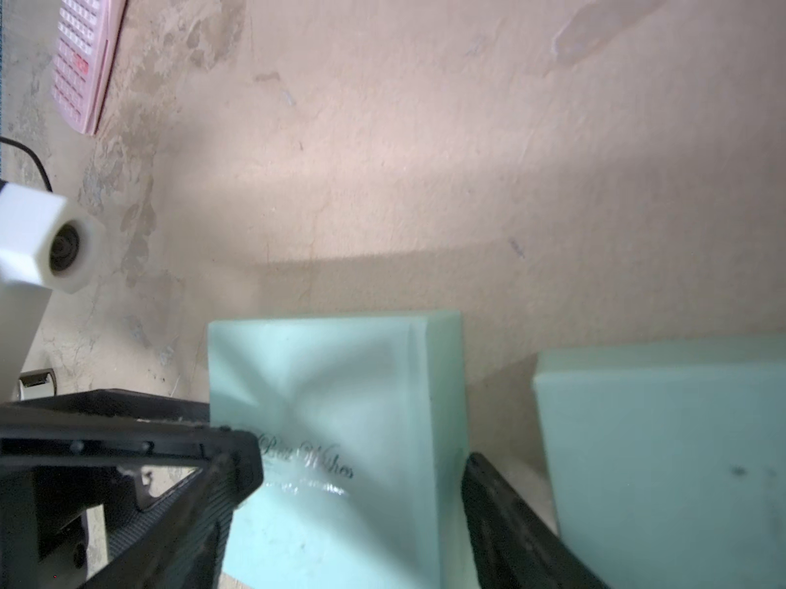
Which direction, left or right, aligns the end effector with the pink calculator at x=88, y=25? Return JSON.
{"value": "left"}
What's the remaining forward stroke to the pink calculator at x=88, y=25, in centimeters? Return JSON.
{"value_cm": 22}
